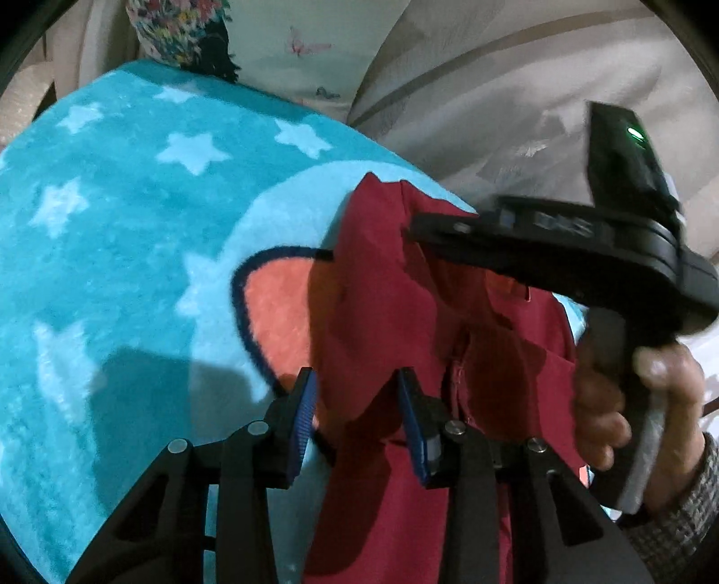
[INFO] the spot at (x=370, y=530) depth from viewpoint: 10.5 centimeters
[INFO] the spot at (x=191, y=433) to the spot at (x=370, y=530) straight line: 10.1 centimeters
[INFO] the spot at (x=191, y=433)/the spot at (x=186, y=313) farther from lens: the spot at (x=186, y=313)
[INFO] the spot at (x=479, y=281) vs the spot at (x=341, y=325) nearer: the spot at (x=341, y=325)
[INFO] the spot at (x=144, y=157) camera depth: 13.4 centimeters
